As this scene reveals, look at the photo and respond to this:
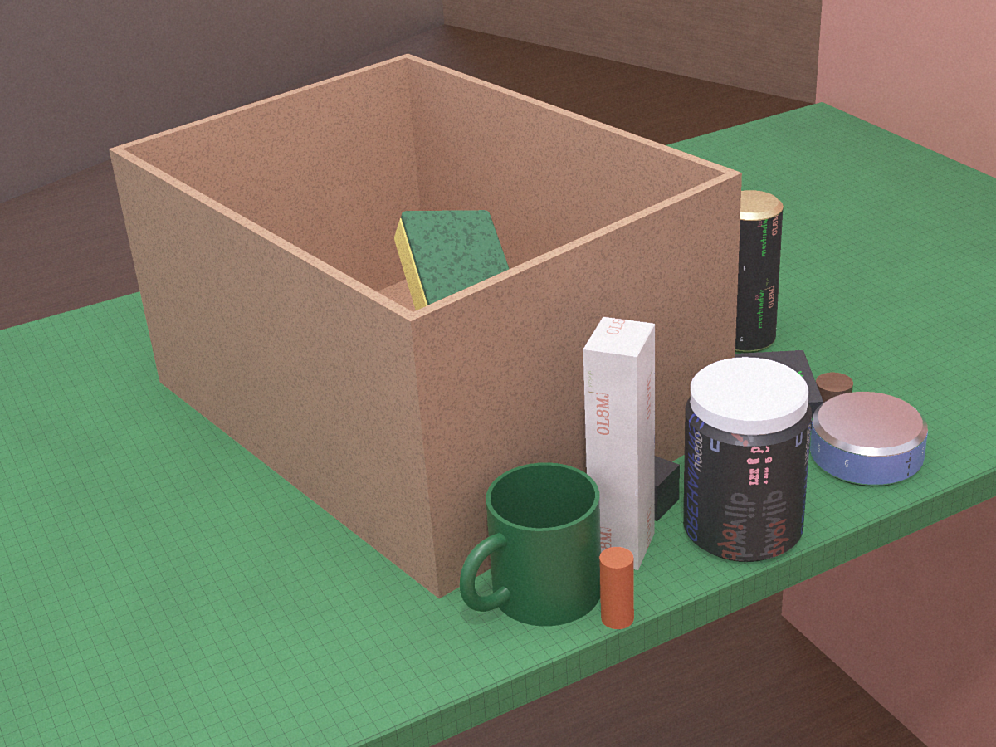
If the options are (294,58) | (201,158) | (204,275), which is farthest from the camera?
(294,58)

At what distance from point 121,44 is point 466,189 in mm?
2843

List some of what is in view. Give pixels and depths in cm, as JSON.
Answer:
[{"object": "jar", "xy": [746, 459], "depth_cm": 91.7}, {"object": "can", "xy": [868, 438], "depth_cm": 102.7}]

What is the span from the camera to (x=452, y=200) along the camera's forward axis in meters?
1.285

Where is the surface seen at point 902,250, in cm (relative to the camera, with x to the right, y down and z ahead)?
(39.6, -12.1, 135.5)

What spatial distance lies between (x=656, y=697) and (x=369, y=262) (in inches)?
38.20

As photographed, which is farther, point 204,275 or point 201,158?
point 201,158

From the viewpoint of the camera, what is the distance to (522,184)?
119.3 centimetres

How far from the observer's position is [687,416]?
3.096 feet

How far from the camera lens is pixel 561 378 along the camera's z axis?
0.952m

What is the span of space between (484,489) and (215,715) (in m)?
0.228

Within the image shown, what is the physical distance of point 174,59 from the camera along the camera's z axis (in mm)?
3964

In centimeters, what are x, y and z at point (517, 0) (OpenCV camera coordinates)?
(6.4, -121.6, 451.4)

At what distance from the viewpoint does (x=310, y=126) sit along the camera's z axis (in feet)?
3.987

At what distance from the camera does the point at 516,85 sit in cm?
422.3

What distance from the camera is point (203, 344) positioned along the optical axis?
1.109 meters

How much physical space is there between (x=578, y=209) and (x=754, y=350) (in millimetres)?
202
